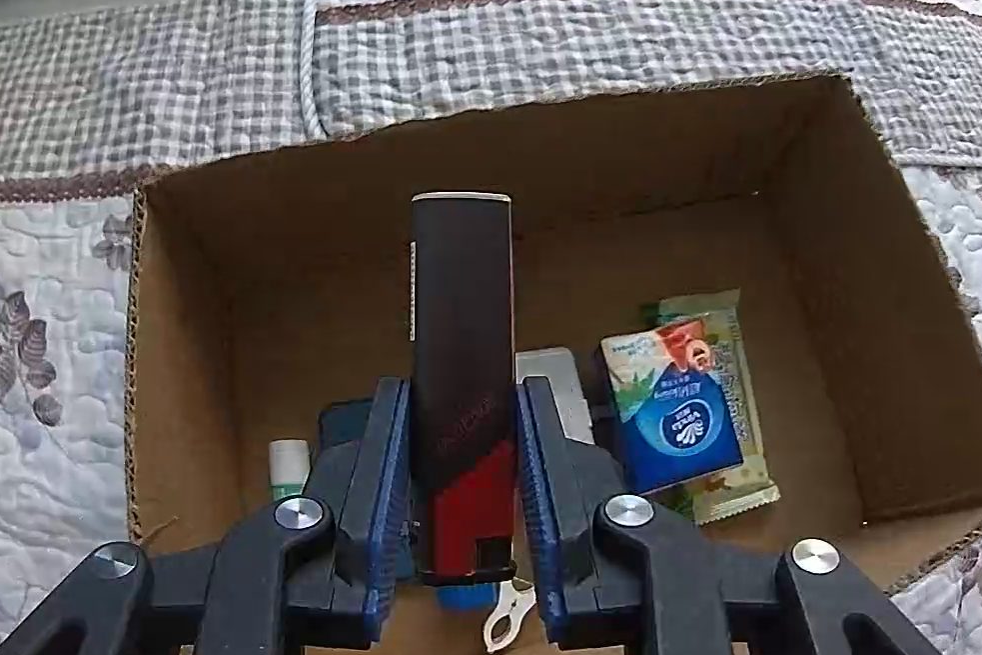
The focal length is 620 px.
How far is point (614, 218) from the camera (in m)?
0.33
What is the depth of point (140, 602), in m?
0.06
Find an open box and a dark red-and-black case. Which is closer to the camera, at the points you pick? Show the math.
Open box: pixel (924, 281), depth ~ 21.1 cm
Dark red-and-black case: pixel (462, 360), depth ~ 10.9 cm
Comparison: 10.9 < 21.1
Closer to the camera: dark red-and-black case
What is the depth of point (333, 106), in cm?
37.6
